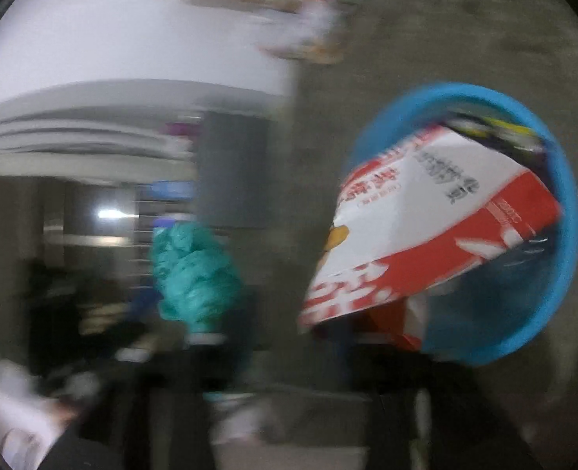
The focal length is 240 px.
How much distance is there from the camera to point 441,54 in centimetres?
32.4

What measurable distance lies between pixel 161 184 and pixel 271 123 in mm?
599

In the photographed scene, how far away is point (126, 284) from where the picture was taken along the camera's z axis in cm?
211.4

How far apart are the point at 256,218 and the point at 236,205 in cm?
10.8

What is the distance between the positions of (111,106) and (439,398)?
162.0 centimetres

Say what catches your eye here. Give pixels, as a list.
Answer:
- red-and-white carton [433,220]

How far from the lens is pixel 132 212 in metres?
2.094

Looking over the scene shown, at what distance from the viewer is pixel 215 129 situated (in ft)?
3.241

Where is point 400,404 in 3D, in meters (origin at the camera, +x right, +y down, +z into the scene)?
(0.028, 0.043, 0.045)

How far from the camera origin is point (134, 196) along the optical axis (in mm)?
2072

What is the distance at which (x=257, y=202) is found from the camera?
107.8 cm

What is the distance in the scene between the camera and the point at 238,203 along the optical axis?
1044 mm

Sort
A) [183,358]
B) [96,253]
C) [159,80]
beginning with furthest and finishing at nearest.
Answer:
[96,253] → [159,80] → [183,358]

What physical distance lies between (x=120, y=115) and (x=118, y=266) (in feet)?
5.531

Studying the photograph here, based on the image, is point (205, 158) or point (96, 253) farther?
point (96, 253)

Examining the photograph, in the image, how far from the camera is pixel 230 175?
102.5 cm

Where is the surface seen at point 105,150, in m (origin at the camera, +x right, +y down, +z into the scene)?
(-1.055, -0.486, 1.024)

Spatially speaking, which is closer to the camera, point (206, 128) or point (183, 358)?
point (183, 358)
